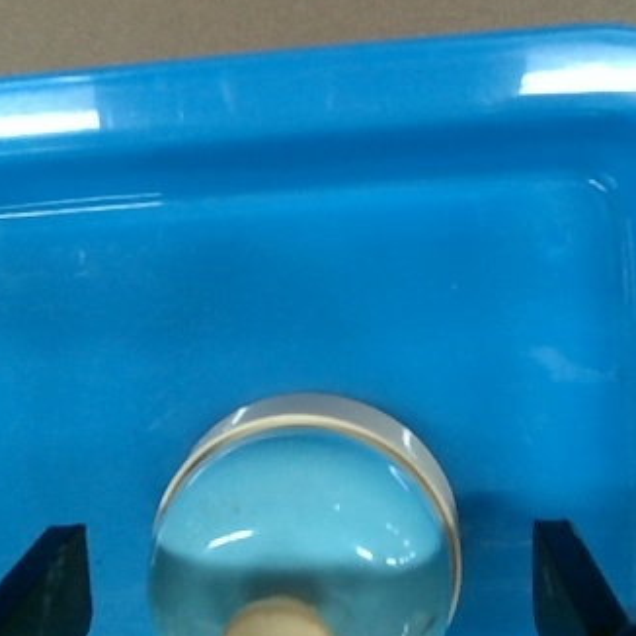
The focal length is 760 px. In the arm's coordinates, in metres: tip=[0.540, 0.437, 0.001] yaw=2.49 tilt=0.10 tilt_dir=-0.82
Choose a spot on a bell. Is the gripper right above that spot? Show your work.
Bell: pixel (309, 560)
Going straight down, the gripper lands at: (310, 535)
Gap right in the picture ≈ 0.005 m
Gap up in the picture ≈ 0.011 m (measured parallel to the ground, though from here the point appears below the landing spot)
Picture right, in the arm's axes = (cos(yaw), sin(yaw)) = (cos(2.49), sin(2.49)) = (-0.795, 0.606)
Picture up, in the arm's axes = (-sin(yaw), cos(yaw)) = (-0.606, -0.795)
Move = gap right · picture right + gap up · picture up = 0.005 · (-0.795, 0.606) + 0.011 · (-0.606, -0.795) = (-0.011, -0.006) m
New position = tip + move = (0.540, 0.437) + (-0.011, -0.006) = (0.529, 0.431) m
Length of the move = √((-0.011)² + (-0.006)²) = 0.013 m
Lined up (within 0.02 m)? 0.013 < 0.02, so yes
